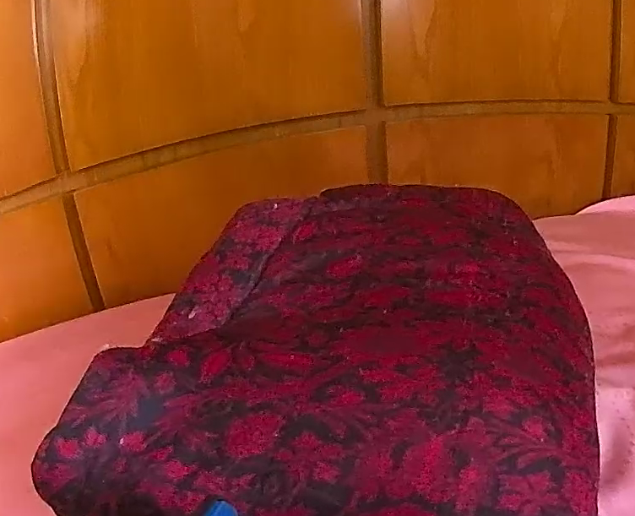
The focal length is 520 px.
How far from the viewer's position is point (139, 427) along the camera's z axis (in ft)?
0.519

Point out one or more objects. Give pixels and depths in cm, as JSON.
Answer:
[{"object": "dark red flowered garment", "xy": [366, 400], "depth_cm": 15.8}, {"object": "wooden wardrobe doors", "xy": [213, 2], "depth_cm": 59.7}]

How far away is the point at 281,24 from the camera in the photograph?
63.0cm

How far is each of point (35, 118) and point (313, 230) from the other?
52.6 cm

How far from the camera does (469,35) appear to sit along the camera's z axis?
685mm

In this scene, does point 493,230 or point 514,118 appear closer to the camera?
point 493,230

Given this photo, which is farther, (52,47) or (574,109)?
(574,109)

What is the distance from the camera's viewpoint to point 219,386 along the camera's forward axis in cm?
17.1

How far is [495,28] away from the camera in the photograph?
68.5 centimetres

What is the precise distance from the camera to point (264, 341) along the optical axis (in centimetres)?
19.0

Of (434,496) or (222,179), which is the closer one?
(434,496)

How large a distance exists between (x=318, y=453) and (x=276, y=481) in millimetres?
15

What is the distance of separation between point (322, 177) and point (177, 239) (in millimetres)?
217

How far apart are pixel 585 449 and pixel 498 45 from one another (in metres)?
0.686

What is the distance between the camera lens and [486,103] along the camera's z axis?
2.417ft

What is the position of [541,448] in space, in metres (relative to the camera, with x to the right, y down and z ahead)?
(0.071, 0.061, 0.148)

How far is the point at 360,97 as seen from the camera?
0.694 metres

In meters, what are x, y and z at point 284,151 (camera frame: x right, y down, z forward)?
(-0.048, -0.145, 0.703)
